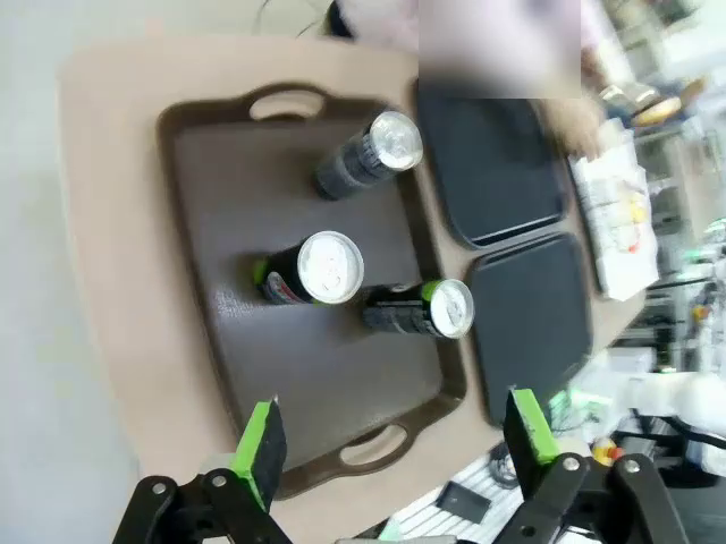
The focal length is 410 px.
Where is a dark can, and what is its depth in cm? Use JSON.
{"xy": [387, 150], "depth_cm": 33.2}
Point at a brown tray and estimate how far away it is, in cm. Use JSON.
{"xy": [346, 382], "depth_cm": 42.8}
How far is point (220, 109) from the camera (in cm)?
35.9
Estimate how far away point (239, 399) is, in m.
0.368
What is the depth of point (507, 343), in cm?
57.5
